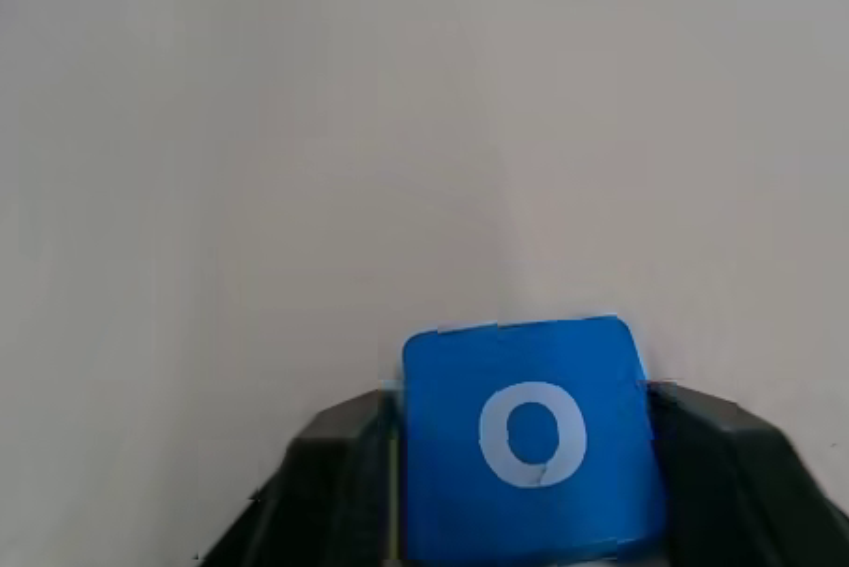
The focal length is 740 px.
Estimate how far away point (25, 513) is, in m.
0.101
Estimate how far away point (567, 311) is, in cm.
11.6
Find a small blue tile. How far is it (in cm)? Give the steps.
Location: (530, 444)
Endpoints: (402, 457), (652, 434)
Size in pixels = √((652 - 402)² + (457 - 434)²) = 251 px
Real size ≈ 3.2 cm
Distance from the camera = focal length × real size / size in pixels = 740 × 3.2 / 251 = 9.4 cm
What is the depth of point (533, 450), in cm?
9.4
